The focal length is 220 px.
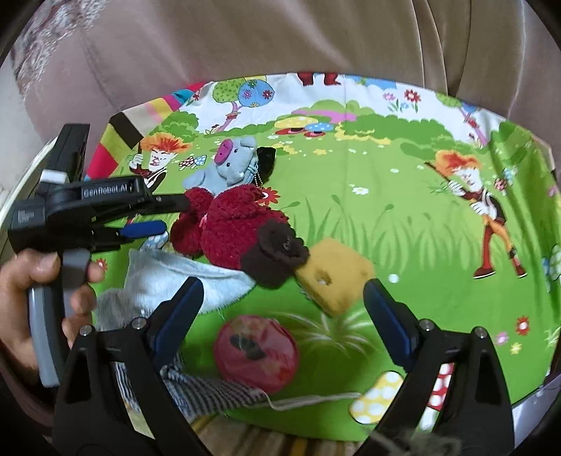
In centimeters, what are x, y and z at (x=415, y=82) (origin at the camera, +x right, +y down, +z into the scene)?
(31.9, -32.8, 37.1)

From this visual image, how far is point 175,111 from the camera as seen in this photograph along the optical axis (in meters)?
0.463

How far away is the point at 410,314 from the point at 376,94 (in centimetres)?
50.0

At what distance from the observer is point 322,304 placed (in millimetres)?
168

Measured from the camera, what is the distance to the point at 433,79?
1.117ft

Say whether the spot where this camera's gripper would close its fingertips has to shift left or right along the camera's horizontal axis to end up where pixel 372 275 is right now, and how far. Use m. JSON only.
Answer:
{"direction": "right", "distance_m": 0.075}

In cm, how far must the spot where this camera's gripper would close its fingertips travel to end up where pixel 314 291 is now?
5.4

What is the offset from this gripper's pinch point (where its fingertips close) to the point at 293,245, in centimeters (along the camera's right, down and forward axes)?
(0.7, -1.5, 4.8)

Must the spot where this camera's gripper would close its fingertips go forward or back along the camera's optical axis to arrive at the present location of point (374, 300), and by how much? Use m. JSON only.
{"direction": "back", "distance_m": 0.032}

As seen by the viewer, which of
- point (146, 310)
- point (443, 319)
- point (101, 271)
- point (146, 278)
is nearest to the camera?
point (443, 319)

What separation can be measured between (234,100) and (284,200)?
0.396 metres

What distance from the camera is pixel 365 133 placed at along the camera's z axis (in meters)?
0.360

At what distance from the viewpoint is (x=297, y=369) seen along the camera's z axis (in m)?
0.152

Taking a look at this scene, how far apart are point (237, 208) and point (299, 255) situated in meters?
0.079

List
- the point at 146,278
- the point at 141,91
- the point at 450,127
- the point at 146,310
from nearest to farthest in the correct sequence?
the point at 146,310 < the point at 146,278 < the point at 450,127 < the point at 141,91

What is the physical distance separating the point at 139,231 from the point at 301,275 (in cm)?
18.2

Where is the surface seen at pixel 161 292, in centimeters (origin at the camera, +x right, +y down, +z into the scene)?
(-13.5, 8.2, 20.1)

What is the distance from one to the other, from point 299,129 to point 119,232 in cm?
34.9

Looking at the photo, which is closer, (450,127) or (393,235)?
(393,235)

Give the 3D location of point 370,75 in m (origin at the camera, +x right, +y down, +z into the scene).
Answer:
(0.208, -0.341, 0.404)

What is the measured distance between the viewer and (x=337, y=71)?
420mm

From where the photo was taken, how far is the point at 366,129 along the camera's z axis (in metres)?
0.371

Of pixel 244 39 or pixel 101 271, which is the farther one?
pixel 244 39

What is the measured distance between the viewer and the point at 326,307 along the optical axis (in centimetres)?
16.4

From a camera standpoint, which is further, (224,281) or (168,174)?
(168,174)

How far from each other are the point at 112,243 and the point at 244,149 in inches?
7.83

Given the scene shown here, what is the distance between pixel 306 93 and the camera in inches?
18.06
